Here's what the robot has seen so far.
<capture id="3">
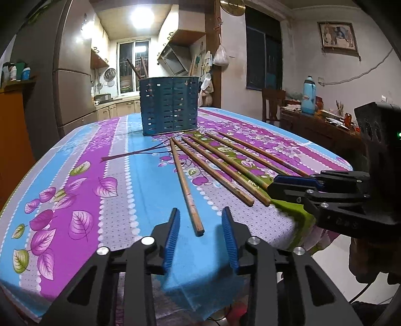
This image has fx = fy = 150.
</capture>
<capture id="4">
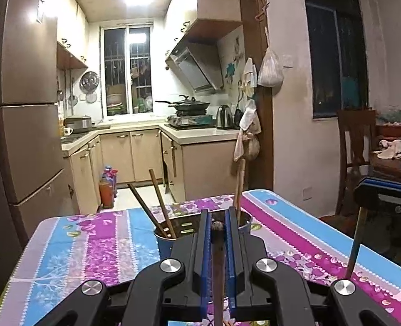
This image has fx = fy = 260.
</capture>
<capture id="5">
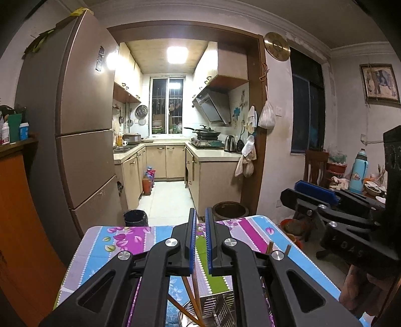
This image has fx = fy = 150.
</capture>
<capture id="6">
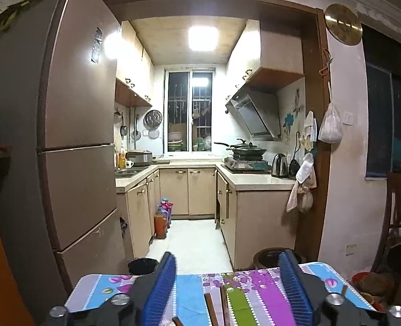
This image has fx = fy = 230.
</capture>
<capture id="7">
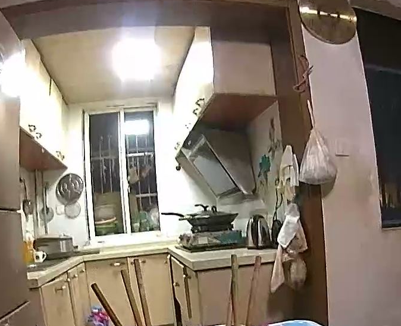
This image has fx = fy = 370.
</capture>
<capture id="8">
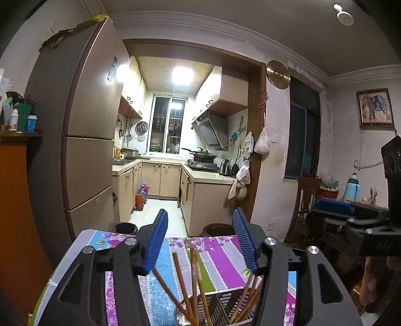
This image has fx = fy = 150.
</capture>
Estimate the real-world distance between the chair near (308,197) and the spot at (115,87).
Approx. 2271 mm
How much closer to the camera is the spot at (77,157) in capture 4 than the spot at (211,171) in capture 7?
1065 mm
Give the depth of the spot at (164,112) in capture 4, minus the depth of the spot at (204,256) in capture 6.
1508 mm
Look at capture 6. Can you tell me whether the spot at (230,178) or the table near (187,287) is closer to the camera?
The table near (187,287)
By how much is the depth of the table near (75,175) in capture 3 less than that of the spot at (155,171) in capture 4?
3075 mm
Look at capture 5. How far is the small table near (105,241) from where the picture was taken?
Approx. 428 mm
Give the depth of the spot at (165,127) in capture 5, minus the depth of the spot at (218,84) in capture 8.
1730 mm
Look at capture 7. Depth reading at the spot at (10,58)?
Approx. 1241 mm
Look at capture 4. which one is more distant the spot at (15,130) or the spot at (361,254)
The spot at (15,130)
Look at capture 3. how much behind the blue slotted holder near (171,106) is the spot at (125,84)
Approx. 2498 mm
